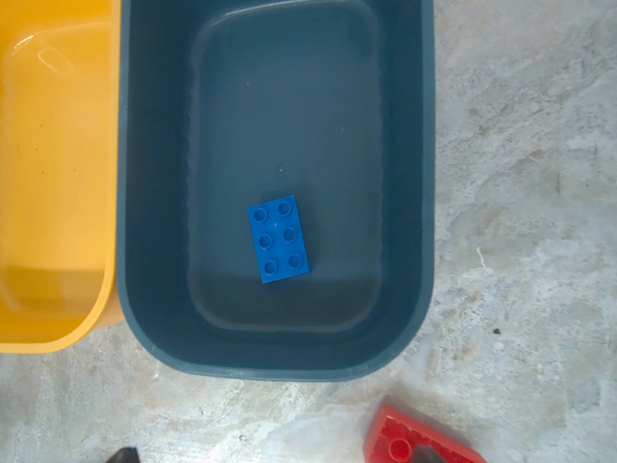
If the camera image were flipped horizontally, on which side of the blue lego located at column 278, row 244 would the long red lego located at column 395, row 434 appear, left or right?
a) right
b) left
b

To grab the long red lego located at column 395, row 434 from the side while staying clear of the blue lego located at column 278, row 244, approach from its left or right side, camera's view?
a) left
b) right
b

